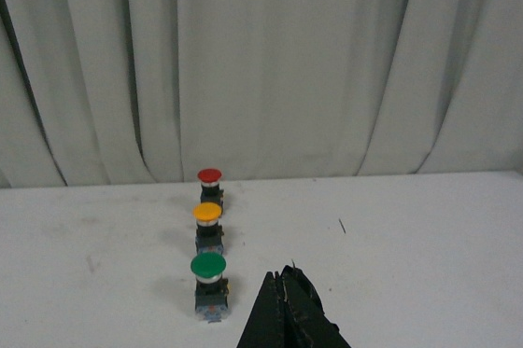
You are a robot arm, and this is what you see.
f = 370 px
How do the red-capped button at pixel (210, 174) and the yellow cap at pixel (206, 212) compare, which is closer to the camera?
The yellow cap.
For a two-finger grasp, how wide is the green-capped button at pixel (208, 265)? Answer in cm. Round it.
4 centimeters.
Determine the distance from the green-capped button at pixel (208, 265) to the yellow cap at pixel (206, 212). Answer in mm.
104 millimeters.
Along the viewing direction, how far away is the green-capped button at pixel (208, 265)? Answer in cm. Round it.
40 centimeters.
